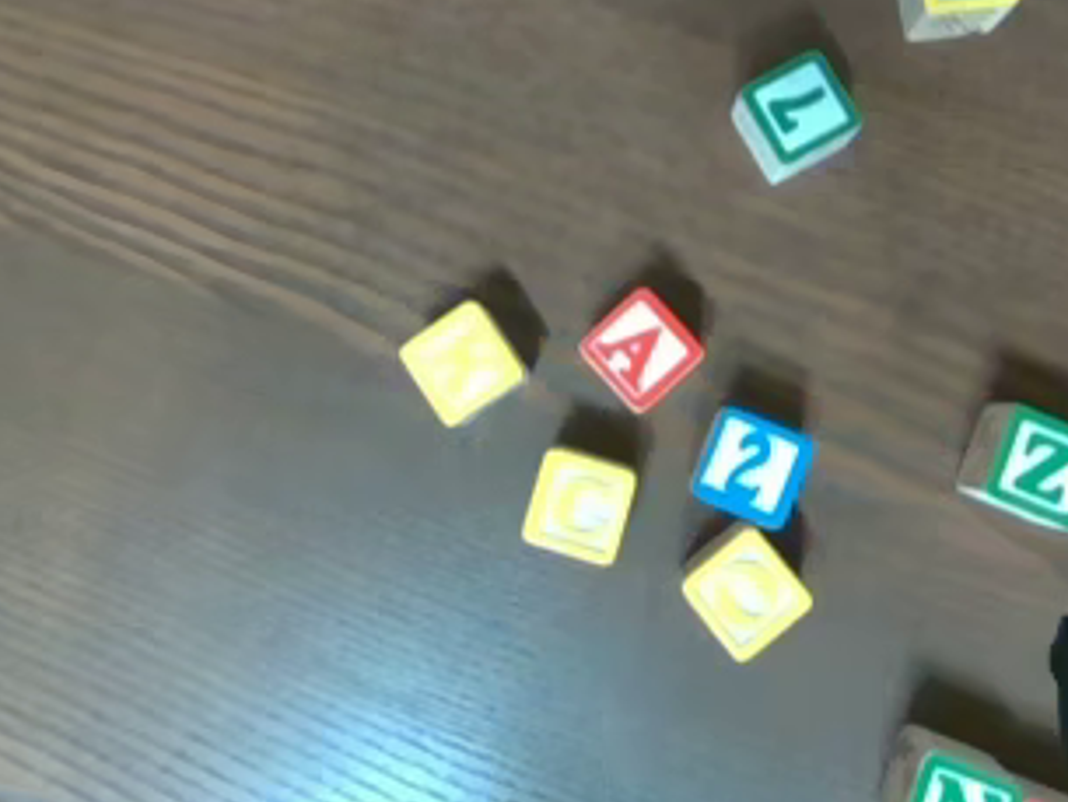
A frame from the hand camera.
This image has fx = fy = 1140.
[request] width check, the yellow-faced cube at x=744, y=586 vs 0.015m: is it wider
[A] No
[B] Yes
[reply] B
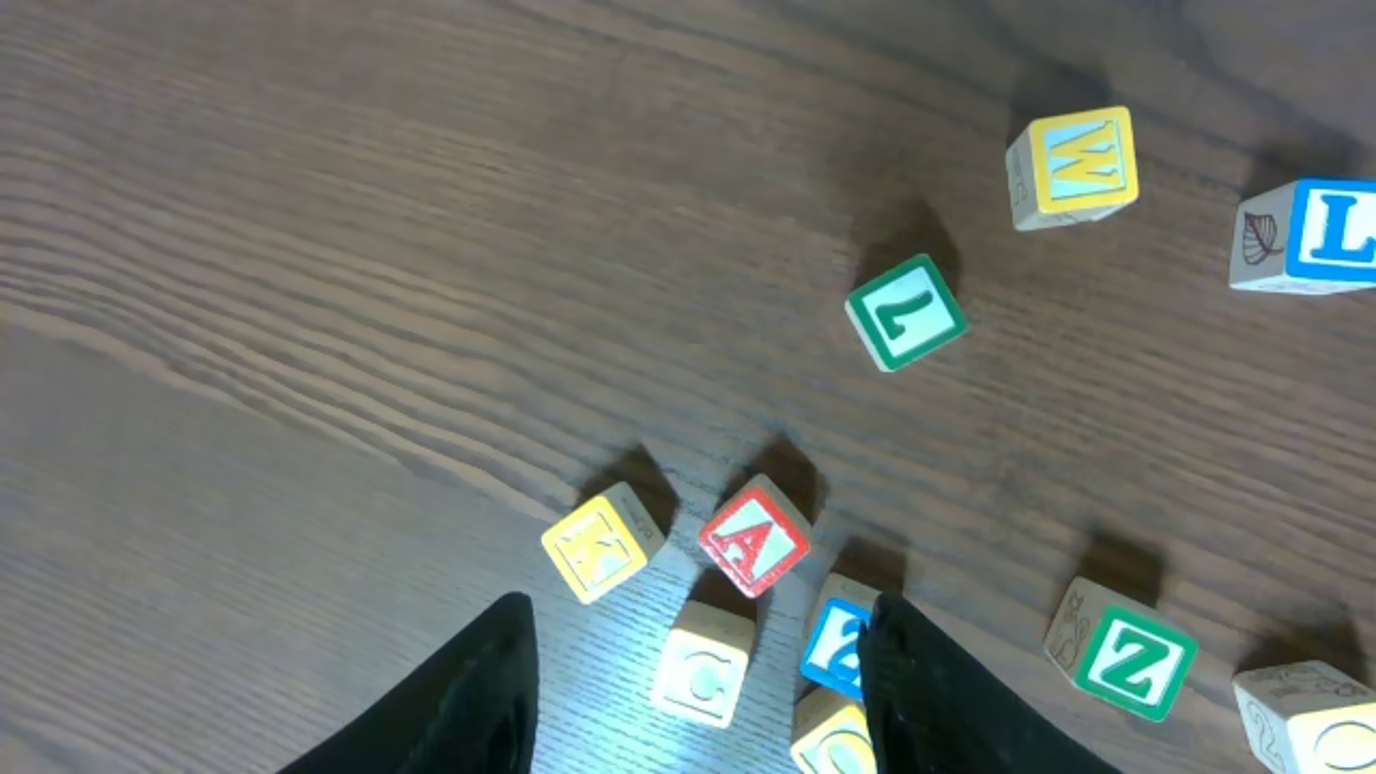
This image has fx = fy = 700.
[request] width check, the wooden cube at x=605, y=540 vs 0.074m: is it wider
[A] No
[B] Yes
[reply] A
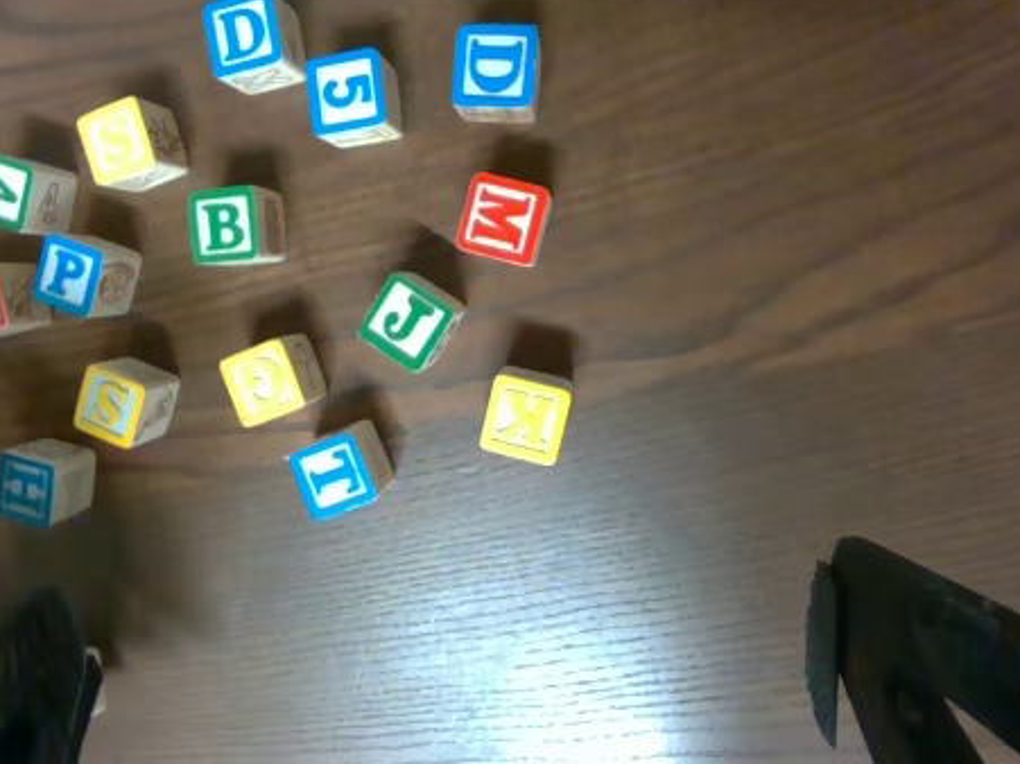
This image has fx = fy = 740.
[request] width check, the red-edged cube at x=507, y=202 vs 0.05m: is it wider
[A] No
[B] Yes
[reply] A
